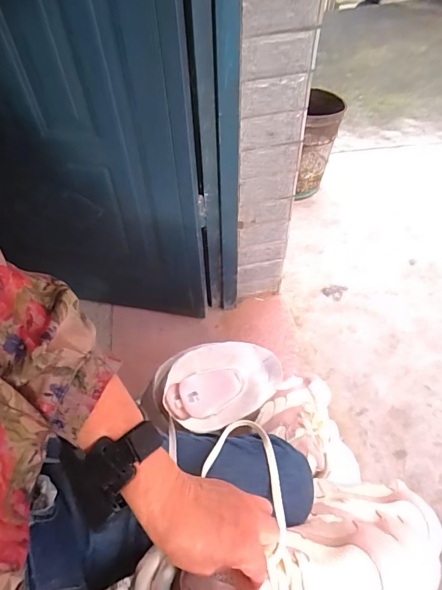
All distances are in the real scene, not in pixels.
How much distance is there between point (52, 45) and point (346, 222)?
1.146 meters

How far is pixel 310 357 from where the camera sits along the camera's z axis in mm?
1064

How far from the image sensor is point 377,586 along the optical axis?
333 millimetres

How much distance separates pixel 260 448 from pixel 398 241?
1194 millimetres

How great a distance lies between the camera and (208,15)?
0.561 metres

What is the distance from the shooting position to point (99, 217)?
87.3 centimetres

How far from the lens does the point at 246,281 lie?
3.638ft

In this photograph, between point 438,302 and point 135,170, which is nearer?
point 135,170

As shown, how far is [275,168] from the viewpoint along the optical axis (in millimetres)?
857

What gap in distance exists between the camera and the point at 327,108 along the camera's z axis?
1360mm

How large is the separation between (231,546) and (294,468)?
0.524 ft

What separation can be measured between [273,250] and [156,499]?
839 millimetres

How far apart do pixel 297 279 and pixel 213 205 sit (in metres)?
0.494

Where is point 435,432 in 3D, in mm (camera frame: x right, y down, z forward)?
(503, 325, 949)

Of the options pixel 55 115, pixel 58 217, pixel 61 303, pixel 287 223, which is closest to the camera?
pixel 61 303

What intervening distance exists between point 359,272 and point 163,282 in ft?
2.179

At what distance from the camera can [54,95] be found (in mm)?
679

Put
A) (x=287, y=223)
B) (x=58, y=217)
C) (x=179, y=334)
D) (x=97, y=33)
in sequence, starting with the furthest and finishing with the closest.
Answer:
(x=179, y=334) → (x=287, y=223) → (x=58, y=217) → (x=97, y=33)

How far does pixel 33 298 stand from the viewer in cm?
29.0

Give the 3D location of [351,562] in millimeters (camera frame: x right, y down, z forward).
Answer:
(113, 233, 341)

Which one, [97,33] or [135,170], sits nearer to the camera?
[97,33]

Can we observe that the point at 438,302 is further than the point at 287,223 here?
Yes

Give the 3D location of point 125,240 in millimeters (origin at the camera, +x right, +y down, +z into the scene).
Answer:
(-223, -126, 900)
